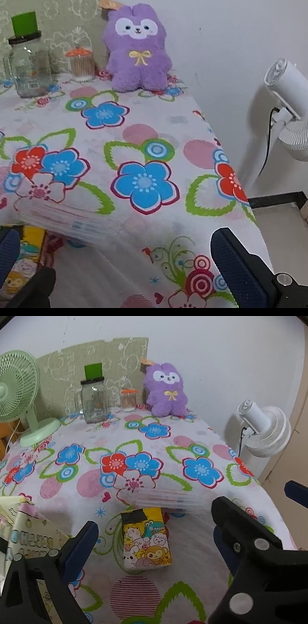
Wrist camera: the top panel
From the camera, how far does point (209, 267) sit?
0.201 meters

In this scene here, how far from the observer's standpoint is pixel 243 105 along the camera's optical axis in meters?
0.717

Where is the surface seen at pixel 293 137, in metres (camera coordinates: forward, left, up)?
(0.549, -0.385, 0.049)

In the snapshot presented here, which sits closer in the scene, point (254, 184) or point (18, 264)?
point (18, 264)

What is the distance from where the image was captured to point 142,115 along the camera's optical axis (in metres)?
0.398

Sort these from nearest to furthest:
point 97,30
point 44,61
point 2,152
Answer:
point 2,152 < point 44,61 < point 97,30

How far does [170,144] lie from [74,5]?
41.8cm

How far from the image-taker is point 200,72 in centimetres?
62.5

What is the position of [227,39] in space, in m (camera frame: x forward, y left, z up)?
(0.569, -0.216, 0.316)

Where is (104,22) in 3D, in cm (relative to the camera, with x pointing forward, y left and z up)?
(49.7, 10.8, 32.6)

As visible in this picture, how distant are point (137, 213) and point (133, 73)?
11.90 inches

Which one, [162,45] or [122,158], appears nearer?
[122,158]

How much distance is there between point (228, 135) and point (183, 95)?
1.235 ft

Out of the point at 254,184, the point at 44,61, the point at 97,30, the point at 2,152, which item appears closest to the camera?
the point at 2,152

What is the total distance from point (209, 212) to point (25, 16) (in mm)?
461

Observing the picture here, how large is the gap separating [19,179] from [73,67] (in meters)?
0.324

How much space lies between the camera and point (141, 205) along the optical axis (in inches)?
9.98

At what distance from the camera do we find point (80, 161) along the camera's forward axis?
0.300 m

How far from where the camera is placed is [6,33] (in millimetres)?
451

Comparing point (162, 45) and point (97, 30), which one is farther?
point (97, 30)

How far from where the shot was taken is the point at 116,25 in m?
0.441

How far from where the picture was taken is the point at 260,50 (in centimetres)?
59.7

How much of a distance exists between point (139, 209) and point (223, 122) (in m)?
0.582
